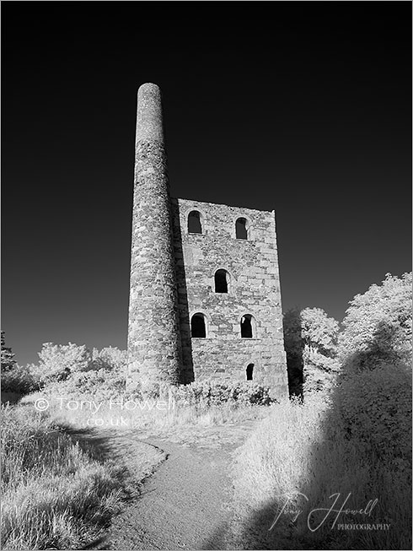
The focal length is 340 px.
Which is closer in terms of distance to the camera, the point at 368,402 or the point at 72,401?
the point at 368,402

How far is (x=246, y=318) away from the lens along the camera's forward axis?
20250mm

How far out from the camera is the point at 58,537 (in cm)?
373

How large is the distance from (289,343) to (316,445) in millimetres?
16005

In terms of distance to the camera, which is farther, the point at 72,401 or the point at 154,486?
the point at 72,401

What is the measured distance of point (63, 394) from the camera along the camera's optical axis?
1702cm

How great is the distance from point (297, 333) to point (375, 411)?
52.6 feet

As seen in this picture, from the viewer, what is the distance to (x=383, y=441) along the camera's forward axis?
5312 millimetres

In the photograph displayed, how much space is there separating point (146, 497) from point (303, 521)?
2.39 m

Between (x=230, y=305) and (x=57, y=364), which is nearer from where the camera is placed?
(x=230, y=305)

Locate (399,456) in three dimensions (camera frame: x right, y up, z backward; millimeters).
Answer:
(2922, -2750, -5117)

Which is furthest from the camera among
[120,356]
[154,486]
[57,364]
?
[120,356]

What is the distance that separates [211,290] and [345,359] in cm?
840

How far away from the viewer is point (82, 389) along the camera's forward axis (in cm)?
1727

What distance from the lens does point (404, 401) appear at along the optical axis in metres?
5.30

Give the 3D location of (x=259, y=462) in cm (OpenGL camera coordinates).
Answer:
(88, -314, -566)

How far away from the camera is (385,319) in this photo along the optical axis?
16906mm

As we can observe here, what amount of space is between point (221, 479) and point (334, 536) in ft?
7.84

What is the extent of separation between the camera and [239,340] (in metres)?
16.8

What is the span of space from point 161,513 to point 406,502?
10.4 ft

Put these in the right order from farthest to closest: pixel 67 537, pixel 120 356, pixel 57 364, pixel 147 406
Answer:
pixel 120 356
pixel 57 364
pixel 147 406
pixel 67 537

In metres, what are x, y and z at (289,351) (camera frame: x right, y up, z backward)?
(5.20, -4.75, -21.11)

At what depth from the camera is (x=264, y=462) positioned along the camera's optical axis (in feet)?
18.3
